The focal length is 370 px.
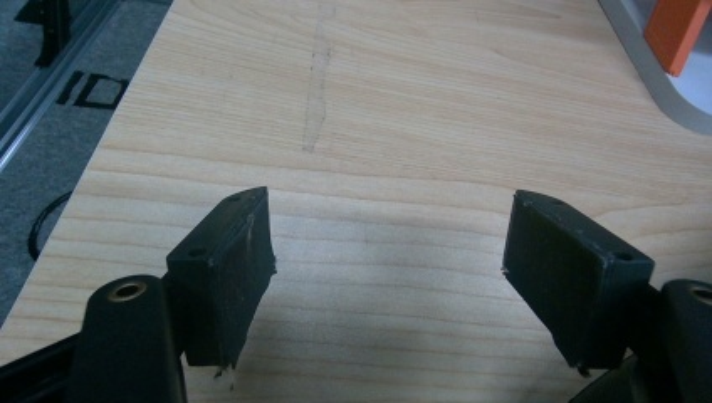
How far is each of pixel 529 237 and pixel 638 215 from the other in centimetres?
11.6

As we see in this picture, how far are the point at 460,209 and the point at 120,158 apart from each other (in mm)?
140

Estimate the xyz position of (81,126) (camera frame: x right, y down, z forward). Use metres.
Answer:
(-0.581, -0.159, 0.764)

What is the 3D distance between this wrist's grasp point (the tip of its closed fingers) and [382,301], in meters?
0.032

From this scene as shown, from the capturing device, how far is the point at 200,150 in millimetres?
151

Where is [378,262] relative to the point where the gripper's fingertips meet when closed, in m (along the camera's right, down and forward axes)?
(-0.001, 0.015, 0.023)

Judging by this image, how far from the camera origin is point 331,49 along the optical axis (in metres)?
0.194

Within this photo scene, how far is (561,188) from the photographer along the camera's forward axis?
0.168 meters

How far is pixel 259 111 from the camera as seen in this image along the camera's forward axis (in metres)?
0.165

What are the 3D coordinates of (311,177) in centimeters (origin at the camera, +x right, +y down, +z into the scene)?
(-1.8, -1.0, 15.1)

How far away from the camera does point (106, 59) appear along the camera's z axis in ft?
2.850

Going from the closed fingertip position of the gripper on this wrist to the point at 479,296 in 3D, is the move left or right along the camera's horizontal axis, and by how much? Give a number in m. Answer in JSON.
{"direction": "right", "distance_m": 0.036}

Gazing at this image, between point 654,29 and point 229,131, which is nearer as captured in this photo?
point 229,131

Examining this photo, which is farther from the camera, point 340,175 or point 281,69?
point 281,69

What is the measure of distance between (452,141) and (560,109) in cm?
7.3

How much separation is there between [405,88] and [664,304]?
148mm

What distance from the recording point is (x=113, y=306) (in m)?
0.060

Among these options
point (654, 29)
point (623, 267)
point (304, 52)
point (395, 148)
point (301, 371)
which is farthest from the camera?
point (654, 29)

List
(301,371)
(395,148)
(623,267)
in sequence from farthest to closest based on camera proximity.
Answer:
(395,148) > (301,371) > (623,267)

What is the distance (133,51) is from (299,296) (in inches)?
40.15

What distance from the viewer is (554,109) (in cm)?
19.6

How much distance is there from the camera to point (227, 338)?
0.071m

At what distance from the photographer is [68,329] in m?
0.111

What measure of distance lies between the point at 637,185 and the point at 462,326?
12.2 cm

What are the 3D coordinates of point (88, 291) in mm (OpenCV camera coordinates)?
(-88, 29, 118)

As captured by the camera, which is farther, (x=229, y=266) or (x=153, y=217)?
(x=153, y=217)

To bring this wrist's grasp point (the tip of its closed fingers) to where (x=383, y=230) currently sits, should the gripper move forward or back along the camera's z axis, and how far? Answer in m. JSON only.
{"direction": "forward", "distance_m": 0.030}
